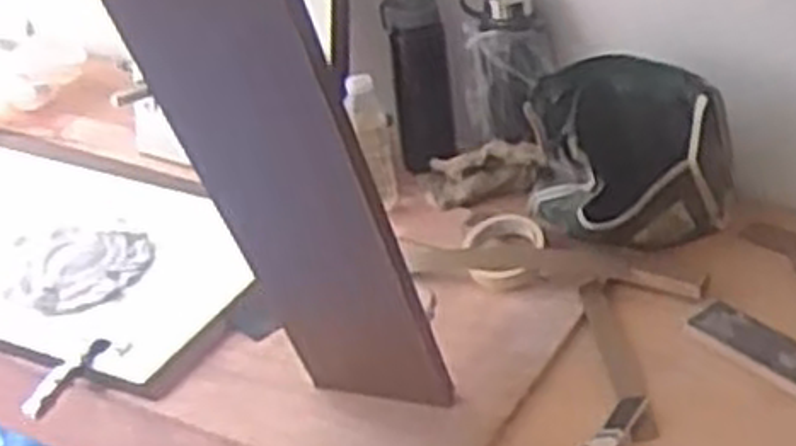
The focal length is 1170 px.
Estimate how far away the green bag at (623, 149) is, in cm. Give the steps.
Edge pixels: (535, 137), (730, 137)
Actual size ≈ 23.7 cm
Apparent size = 730 − 535 = 195 px
Depth = focal length × actual size ÷ apparent size = 1170 × 23.7 ÷ 195 = 142.2 cm
